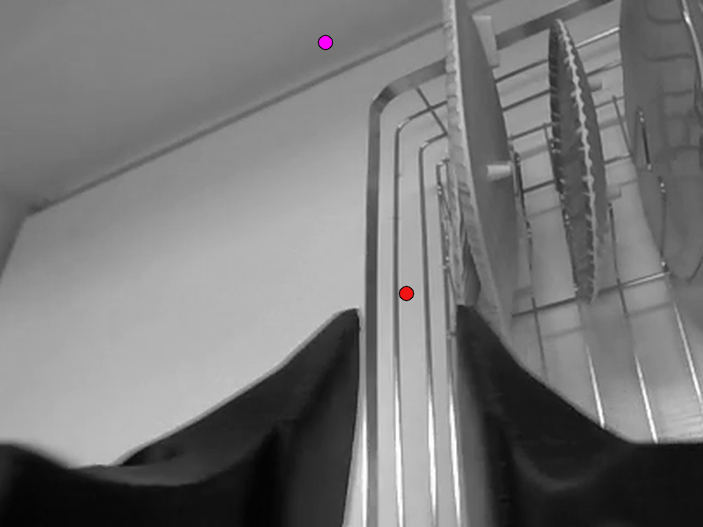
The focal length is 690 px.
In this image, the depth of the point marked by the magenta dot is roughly 80 cm.
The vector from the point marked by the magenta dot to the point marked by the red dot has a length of 38 cm.
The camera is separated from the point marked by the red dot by 57 cm.
